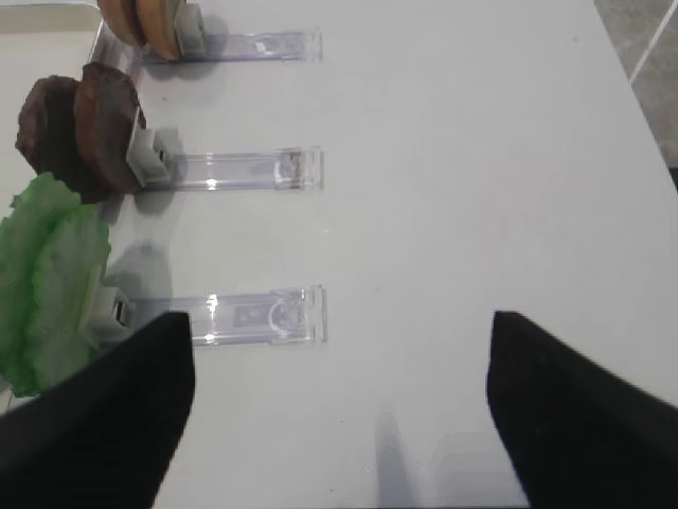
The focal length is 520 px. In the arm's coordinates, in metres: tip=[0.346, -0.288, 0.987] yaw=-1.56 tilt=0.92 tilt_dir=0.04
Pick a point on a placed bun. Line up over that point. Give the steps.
Placed bun: at (123, 18)
Spot straight below the gripper: (352, 467)
Error right in the picture ≈ -0.177 m
Error up in the picture ≈ 0.319 m
Picture right, in the arm's axes = (cos(yaw), sin(yaw)) = (cos(-1.56), sin(-1.56)) = (0.011, -1.000)
Picture up, in the arm's axes = (-sin(yaw), cos(yaw)) = (1.000, 0.011)
Move = error right × picture right + error up × picture up = -0.177 × (0.011, -1.000) + 0.319 × (1.000, 0.011) = (0.317, 0.181) m
Goal = tip + move = (0.346, -0.288) + (0.317, 0.181) = (0.663, -0.107) m
Length of the move = √(0.317² + 0.181²) = 0.365 m
Already lined up (within 0.02 m)? 0.365 ≥ 0.02, so no
